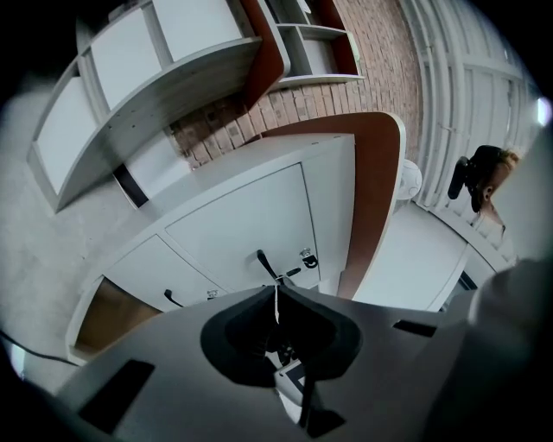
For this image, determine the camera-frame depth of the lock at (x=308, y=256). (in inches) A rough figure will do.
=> 8
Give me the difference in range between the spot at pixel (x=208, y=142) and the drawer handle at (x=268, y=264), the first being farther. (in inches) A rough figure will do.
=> 13
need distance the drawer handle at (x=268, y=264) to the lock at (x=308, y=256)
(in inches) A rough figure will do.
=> 3
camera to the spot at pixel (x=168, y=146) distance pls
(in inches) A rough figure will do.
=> 17
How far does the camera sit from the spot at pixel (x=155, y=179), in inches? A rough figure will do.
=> 19
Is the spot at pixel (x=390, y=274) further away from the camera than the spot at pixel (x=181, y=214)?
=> yes
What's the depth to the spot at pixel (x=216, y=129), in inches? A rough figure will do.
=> 19
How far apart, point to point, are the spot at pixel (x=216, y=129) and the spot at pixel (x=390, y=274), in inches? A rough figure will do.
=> 67
